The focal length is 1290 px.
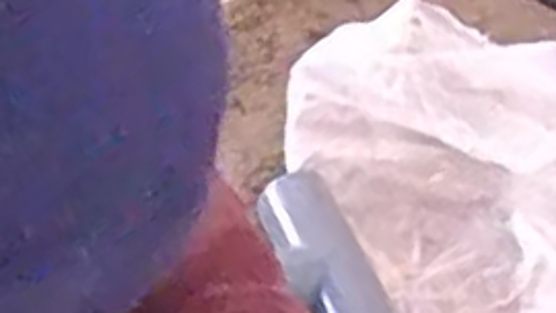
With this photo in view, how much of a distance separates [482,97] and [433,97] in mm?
19

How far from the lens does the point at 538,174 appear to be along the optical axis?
0.477m

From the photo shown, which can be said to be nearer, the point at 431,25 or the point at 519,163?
the point at 519,163

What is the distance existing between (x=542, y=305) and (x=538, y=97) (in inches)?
3.13

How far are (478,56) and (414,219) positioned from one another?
69 mm

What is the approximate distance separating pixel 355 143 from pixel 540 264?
0.299ft

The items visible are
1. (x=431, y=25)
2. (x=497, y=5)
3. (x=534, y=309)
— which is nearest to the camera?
(x=534, y=309)

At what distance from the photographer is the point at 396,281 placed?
0.472 m

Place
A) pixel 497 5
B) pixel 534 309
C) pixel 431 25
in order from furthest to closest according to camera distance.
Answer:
pixel 497 5
pixel 431 25
pixel 534 309

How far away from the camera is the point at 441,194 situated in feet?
1.624

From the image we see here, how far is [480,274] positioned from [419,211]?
0.037m

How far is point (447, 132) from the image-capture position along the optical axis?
1.544ft

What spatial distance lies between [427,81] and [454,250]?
65mm

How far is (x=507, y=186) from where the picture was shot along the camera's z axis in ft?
1.591

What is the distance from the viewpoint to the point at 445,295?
47.1cm

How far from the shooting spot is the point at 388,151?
506mm

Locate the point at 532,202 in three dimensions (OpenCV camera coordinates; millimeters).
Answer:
(95, 17, 479)

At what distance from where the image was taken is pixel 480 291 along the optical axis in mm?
474

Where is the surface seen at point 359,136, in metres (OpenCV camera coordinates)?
(0.033, -0.008, 0.513)

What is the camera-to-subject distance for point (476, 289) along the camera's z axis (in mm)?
475

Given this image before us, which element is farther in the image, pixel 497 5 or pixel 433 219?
pixel 497 5

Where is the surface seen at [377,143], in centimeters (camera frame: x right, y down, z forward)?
(4.0, -0.5, 50.8)

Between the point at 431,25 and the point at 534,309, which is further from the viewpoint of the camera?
the point at 431,25
